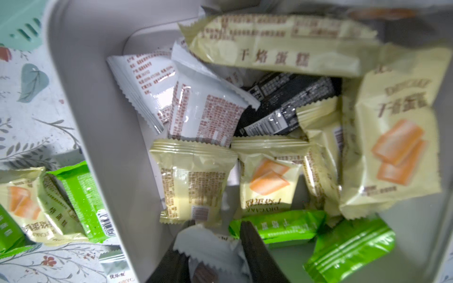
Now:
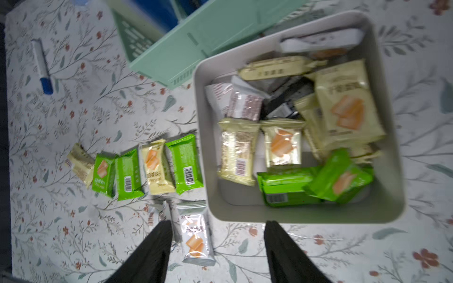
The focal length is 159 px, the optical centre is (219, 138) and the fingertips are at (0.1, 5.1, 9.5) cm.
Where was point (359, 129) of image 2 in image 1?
[408, 184]
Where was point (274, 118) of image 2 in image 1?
[258, 136]
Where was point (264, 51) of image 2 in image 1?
out of view
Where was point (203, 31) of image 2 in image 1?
out of view
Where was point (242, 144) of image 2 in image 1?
[203, 187]
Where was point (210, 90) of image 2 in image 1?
[124, 69]
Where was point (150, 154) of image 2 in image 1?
[17, 194]
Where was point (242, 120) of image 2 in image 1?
[202, 145]
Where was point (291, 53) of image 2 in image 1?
[318, 3]
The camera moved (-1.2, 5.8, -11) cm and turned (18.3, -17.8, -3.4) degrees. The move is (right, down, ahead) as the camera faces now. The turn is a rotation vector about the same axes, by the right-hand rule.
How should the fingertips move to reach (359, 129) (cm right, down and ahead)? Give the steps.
Match in image 1: (408, 184)
Lens distortion: small
Without the rotation = (408, 184) rotated by (-18.3, 17.8, 3.4) degrees = (713, 352)
Parallax in x = 713 - 359 = 354 px
Pixels from centre = 713 - 219 = 494 px
Depth = (focal length · move right - pixels from centre · move ahead) / parallax = (159 · (-1.2) - 494 · (-11)) / 354 = (-190.8 - (-5434)) / 354 = 5243.2 / 354 = 14.8 cm
Right of the camera ≈ 13.2 cm
Down from the camera ≈ -0.8 cm
Offset = (right, down, depth) - fingertips = (13.2, -0.8, 14.8) - (0.1, 5.1, 9.5) = (13.1, -5.9, 5.3) cm
Would the fingertips close on that exact spot? no
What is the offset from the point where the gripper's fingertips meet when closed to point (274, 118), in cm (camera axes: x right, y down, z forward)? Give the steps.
Match in image 1: (258, 136)
Lens distortion: small
Without the rotation = (258, 136) rotated by (-18.3, 17.8, 3.4) degrees = (320, 197)
Parallax in y = 197 - 118 = 79 px
Pixels from centre = 197 - 138 = 59 px
Depth = (focal length · move down - pixels from centre · move ahead) / parallax = (159 · 5.8 - 59 · (-11)) / 79 = (922.2 - (-649)) / 79 = 1571.2 / 79 = 19.9 cm
Right of the camera ≈ 7.0 cm
Down from the camera ≈ -2.3 cm
Offset = (right, down, depth) - fingertips = (7.0, -2.3, 19.9) - (0.1, 5.1, 9.5) = (6.9, -7.4, 10.4) cm
Would the fingertips close on that exact spot? no
